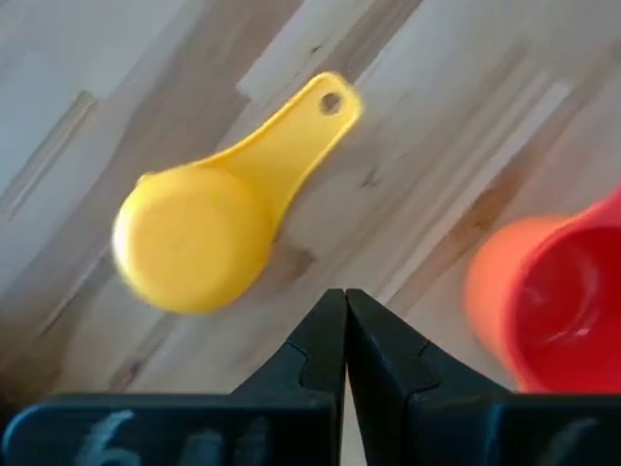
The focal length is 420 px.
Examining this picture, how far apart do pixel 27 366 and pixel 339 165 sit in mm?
196

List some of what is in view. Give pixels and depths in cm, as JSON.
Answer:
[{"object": "yellow cup", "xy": [203, 223], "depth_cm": 17.6}]

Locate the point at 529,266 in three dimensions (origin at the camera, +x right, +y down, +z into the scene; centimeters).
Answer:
(8.9, 1.3, 16.9)

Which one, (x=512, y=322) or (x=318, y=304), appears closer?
(x=318, y=304)

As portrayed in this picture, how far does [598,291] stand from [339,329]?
0.626ft

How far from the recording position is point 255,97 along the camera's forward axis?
210mm

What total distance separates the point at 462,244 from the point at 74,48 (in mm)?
219

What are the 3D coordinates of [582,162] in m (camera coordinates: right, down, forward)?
(0.145, -0.037, 0.222)

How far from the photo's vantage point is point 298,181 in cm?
21.3

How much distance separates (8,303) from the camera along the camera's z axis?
0.21m

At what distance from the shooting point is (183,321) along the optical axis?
22.0 centimetres

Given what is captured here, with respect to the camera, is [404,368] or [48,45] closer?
[404,368]

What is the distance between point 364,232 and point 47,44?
0.18m

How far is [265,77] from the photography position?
0.686 ft

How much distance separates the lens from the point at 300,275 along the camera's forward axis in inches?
8.69

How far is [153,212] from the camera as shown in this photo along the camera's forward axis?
0.571 feet

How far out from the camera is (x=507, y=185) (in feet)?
0.72

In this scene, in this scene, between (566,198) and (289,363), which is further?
(566,198)
